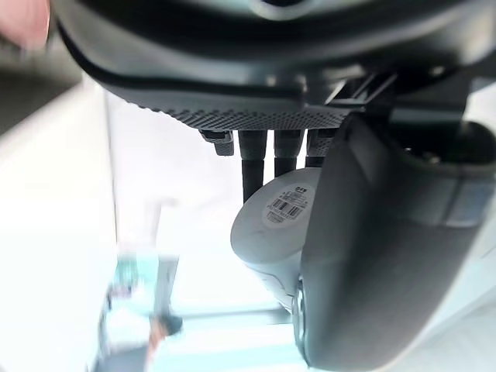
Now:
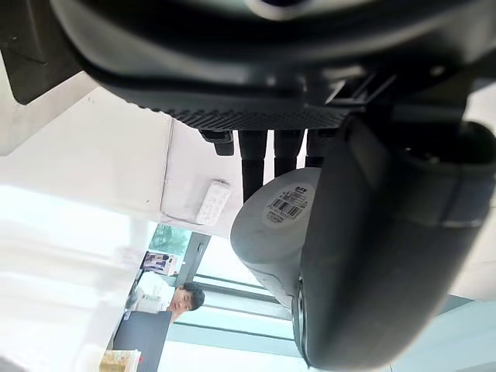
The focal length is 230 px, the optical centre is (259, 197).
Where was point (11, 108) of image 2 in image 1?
out of view
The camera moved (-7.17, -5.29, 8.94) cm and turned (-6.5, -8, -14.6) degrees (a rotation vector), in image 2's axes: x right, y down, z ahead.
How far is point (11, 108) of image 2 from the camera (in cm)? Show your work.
Match in image 1: out of view, so can't triangulate
Depth by eye ≈ 12.0 cm
